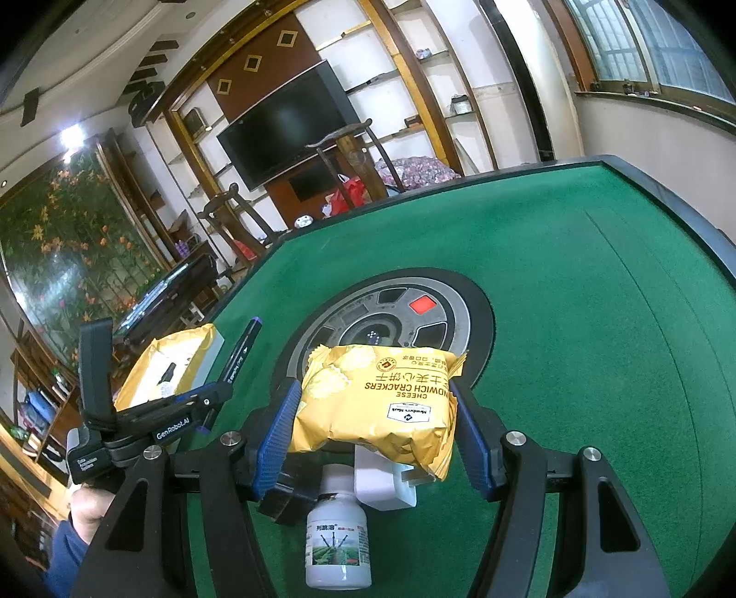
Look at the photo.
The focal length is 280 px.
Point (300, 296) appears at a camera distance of 42 cm.
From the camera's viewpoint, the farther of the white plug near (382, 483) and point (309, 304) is point (309, 304).
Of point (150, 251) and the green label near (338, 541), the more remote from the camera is point (150, 251).
